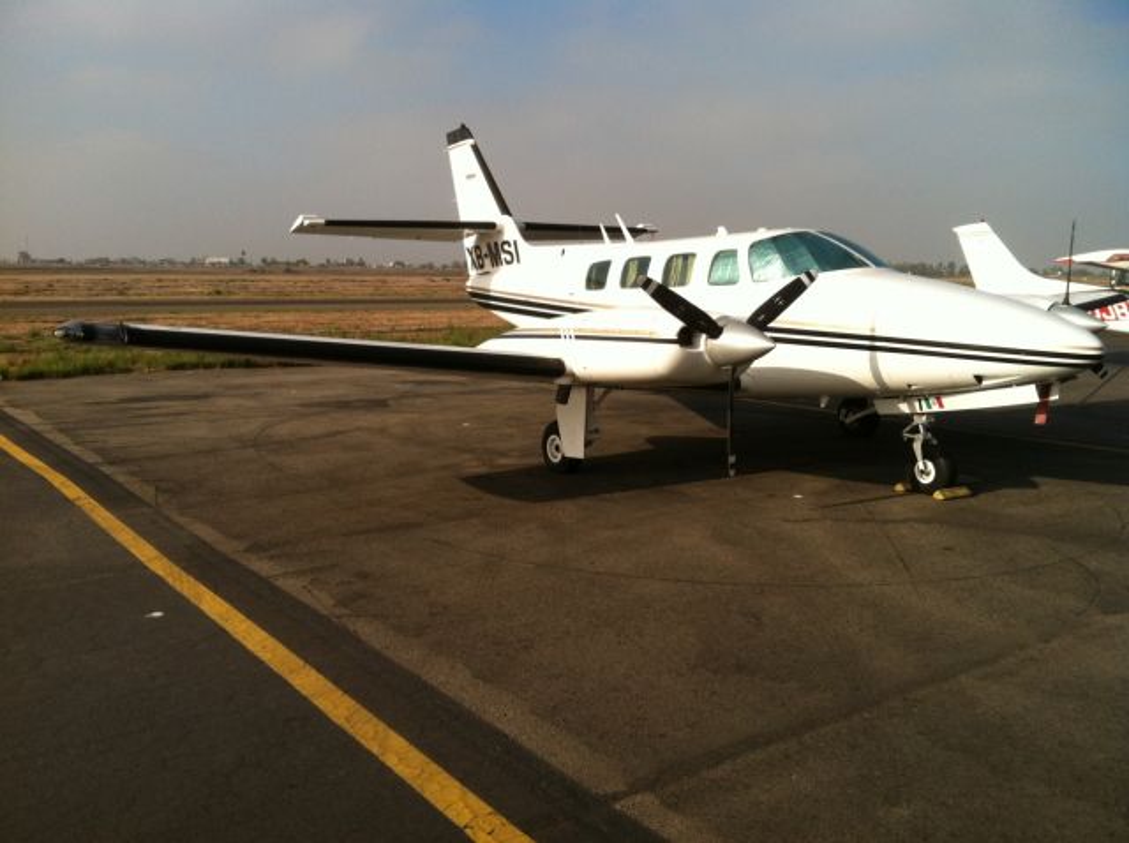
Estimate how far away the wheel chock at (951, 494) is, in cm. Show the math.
Edges: (931, 496), (971, 490)
Actual size ≈ 40.0 cm
Apparent size = √((971 − 931)² + (496 − 490)²) = 40 px
Focal length ≈ 840 px
Distance = focal length × actual size / apparent size = 840 × 40.0 / 40 = 840.0 cm
